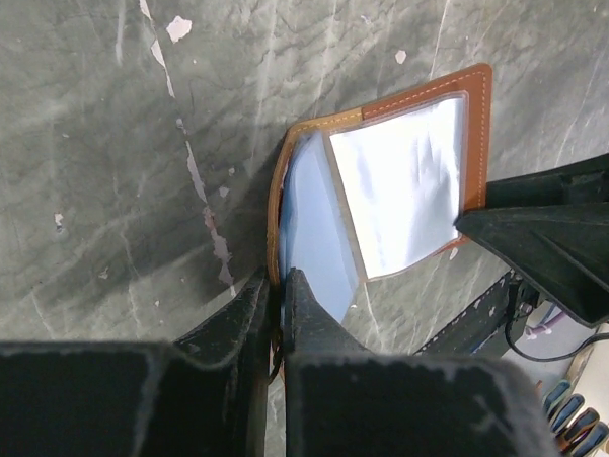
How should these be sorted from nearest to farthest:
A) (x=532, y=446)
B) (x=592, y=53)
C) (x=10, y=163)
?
(x=532, y=446), (x=10, y=163), (x=592, y=53)

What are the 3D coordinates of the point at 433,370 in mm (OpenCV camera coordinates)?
(11, 12, 34)

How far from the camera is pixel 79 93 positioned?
0.386 feet

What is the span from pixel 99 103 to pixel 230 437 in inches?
4.19

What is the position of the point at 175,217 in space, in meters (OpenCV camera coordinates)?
(-0.049, -0.004, 0.151)

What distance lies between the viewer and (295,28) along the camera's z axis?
155 mm

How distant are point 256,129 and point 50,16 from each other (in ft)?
0.248

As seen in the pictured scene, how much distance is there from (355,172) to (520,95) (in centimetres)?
18.1

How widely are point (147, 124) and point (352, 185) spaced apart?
0.088 meters

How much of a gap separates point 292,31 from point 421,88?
5.8cm

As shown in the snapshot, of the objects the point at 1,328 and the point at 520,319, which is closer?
the point at 1,328

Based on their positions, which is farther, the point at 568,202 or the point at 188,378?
the point at 568,202

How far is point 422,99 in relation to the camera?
0.169 metres

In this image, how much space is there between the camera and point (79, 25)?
0.367ft

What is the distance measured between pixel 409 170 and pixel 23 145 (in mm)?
150

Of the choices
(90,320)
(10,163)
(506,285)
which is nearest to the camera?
(10,163)

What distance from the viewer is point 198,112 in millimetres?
142

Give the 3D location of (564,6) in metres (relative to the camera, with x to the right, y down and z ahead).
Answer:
(0.181, -0.155, 0.276)

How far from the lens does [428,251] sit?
21.9cm

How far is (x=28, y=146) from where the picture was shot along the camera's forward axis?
11.4 cm

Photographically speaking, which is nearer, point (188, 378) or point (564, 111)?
point (188, 378)

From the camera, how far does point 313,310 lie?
0.101m

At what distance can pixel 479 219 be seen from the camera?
20.7 centimetres
